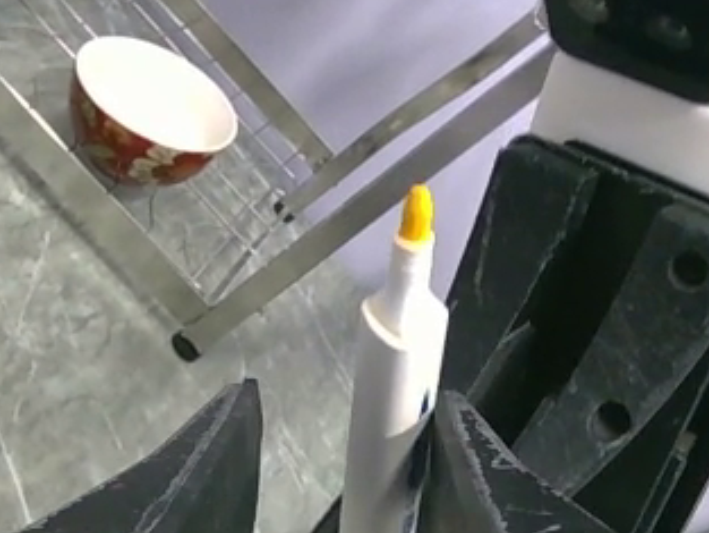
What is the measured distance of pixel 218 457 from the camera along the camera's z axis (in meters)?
0.108

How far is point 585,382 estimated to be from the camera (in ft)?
0.572

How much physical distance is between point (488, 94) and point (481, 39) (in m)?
0.357

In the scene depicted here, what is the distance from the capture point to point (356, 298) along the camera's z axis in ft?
2.850

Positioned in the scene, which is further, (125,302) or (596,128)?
(125,302)

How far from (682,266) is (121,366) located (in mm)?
445

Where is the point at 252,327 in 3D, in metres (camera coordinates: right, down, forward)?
(-0.079, 0.048, 0.697)

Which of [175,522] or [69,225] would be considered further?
[69,225]

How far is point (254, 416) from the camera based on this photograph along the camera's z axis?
0.444ft

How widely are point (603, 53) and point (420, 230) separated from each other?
0.088m

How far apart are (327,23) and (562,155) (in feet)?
2.413

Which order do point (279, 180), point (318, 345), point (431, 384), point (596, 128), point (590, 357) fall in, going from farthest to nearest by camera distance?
1. point (279, 180)
2. point (318, 345)
3. point (596, 128)
4. point (590, 357)
5. point (431, 384)

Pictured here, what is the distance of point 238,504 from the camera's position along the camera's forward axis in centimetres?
12.3

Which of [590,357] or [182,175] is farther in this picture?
[182,175]

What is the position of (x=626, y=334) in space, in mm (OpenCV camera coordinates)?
(54, 13, 173)

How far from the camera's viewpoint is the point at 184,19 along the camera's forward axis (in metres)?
0.809

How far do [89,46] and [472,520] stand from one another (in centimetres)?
57.8

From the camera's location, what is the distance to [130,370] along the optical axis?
56.4 cm

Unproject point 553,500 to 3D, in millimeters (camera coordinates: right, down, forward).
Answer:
(22, 25, 94)

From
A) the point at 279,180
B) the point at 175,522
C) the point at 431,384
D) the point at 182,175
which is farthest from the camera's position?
the point at 279,180

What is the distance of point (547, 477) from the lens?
173 mm

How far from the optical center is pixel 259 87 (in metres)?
0.817
